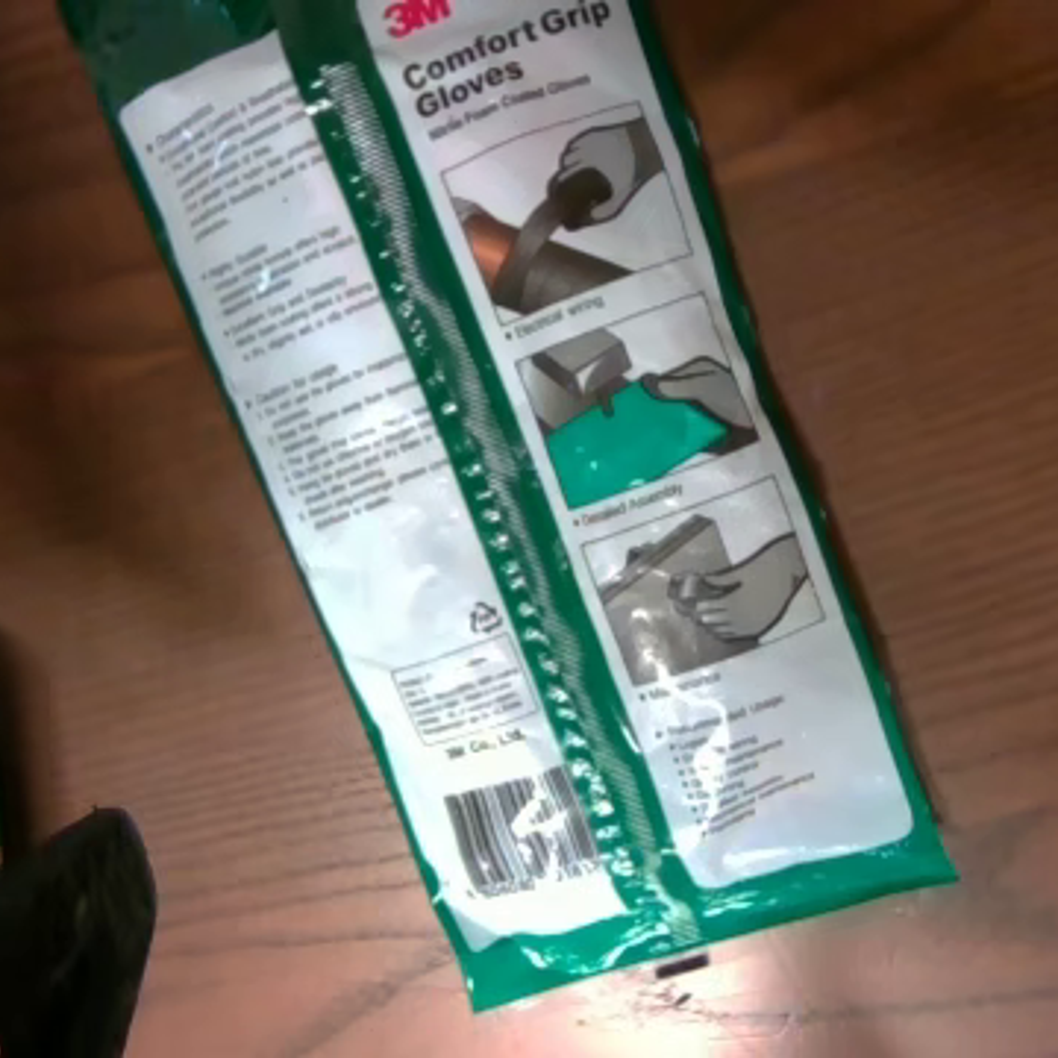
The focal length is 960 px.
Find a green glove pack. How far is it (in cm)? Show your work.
Position in the image: (415, 160)
Opposite edges: (279, 524), (756, 348)
Size in the image = √((756 − 279)² + (524 − 348)²) = 508 px
Actual size ≈ 12.9 cm
Depth = focal length × actual size ÷ size in the image = 960 × 12.9 ÷ 508 = 24.4 cm
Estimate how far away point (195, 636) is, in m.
0.269
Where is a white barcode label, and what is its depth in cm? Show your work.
Position in the image: (518, 824)
Opposite edges: (461, 851), (583, 817)
Size in the image = √((583 − 461)² + (851 − 817)²) = 127 px
Actual size ≈ 3.5 cm
Depth = focal length × actual size ÷ size in the image = 960 × 3.5 ÷ 127 = 26.5 cm
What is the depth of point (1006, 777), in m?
0.255
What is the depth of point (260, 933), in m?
0.284
